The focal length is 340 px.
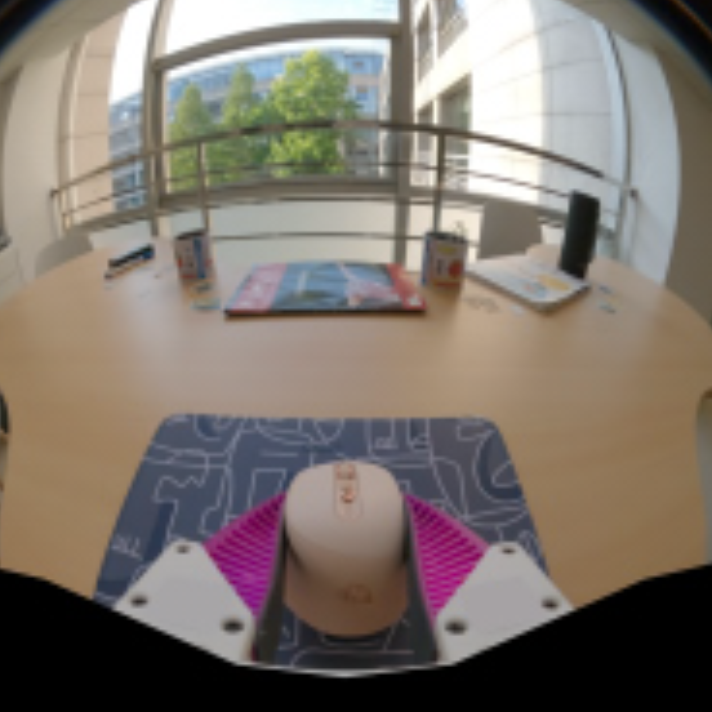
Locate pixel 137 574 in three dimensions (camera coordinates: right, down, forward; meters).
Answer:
(-0.143, 0.143, 0.150)

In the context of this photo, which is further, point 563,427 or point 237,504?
point 563,427

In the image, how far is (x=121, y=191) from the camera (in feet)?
5.497

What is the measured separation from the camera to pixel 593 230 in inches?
23.99

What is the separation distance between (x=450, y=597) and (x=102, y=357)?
0.467 metres

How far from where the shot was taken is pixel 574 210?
0.614 meters

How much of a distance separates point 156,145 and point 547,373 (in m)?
2.306

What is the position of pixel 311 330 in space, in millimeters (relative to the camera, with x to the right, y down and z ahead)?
(-55, -31, 415)

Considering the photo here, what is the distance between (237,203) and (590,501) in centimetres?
202.3

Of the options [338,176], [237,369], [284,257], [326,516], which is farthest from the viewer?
[284,257]

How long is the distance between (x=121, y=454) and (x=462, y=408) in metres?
0.317

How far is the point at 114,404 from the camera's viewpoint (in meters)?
0.288

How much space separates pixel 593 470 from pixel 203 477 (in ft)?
1.093

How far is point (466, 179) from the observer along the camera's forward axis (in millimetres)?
1666

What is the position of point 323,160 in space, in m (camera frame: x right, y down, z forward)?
(-0.172, -1.082, 1.641)

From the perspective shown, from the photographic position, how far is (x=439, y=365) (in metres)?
0.362

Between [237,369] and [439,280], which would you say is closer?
[237,369]

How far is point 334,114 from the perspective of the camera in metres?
1.487

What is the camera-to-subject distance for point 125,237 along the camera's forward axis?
6.080 ft

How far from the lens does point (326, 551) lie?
106mm

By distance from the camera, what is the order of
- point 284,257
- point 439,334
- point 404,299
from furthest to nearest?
point 284,257, point 404,299, point 439,334

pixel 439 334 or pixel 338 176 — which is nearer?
pixel 439 334

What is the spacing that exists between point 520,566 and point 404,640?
0.366ft
